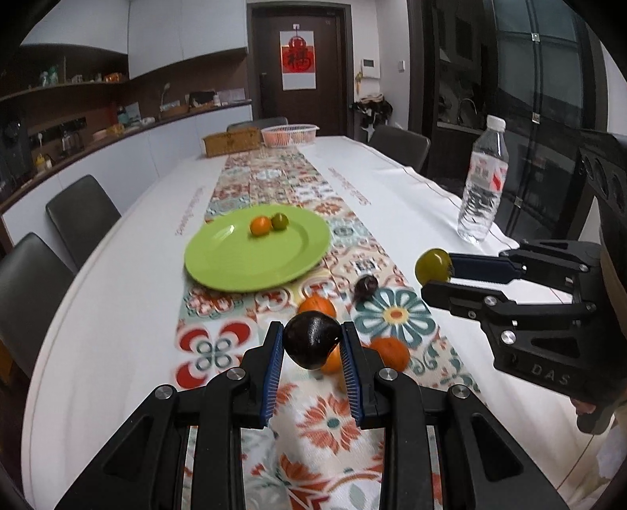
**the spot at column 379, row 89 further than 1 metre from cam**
Yes

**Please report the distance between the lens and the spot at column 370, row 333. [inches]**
9

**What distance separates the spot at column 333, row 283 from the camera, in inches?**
12

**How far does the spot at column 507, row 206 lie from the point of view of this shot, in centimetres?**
108

